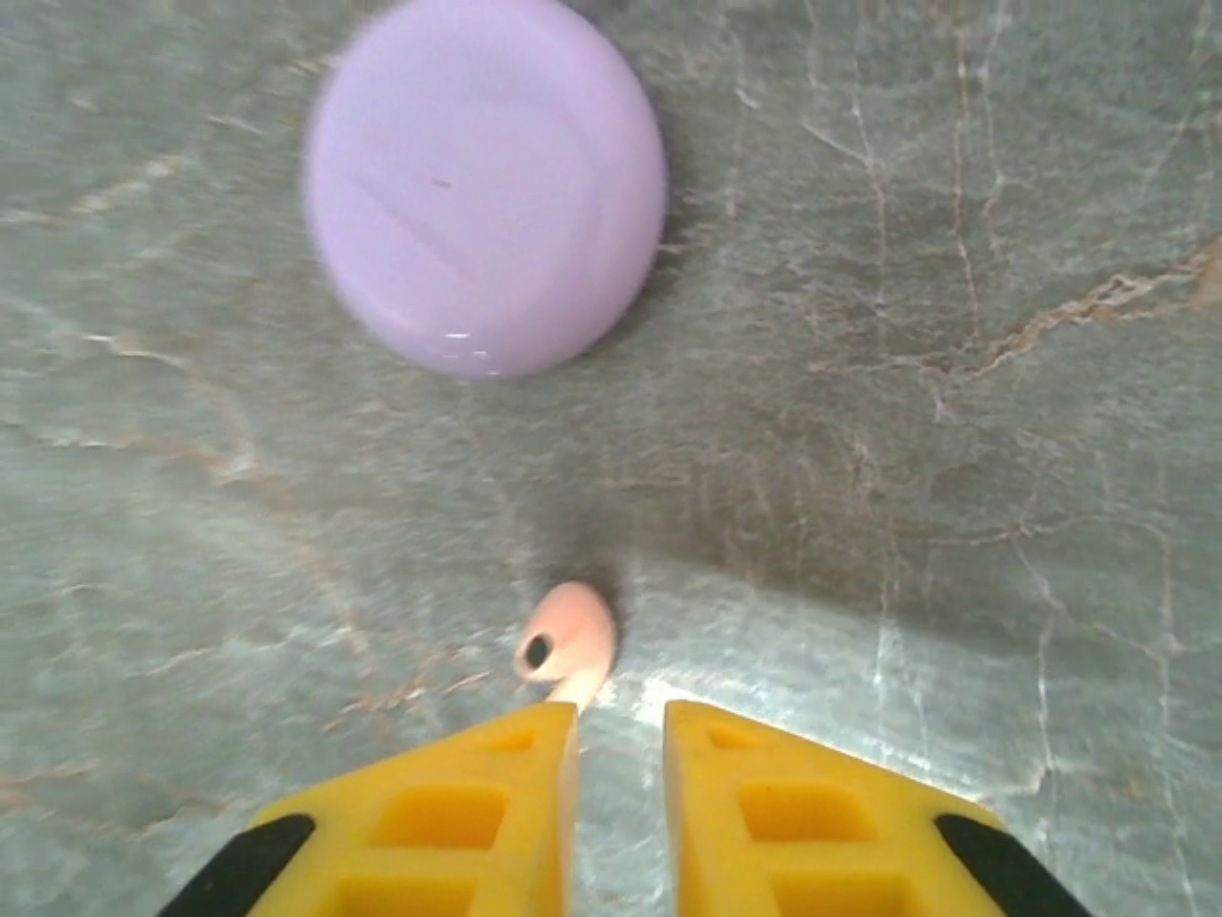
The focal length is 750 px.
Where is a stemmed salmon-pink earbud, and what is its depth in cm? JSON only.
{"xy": [566, 644], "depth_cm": 11.2}
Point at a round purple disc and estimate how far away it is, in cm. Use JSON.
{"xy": [485, 161], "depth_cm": 9.0}
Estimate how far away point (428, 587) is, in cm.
13.1
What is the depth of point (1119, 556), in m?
0.097
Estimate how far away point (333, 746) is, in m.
0.147
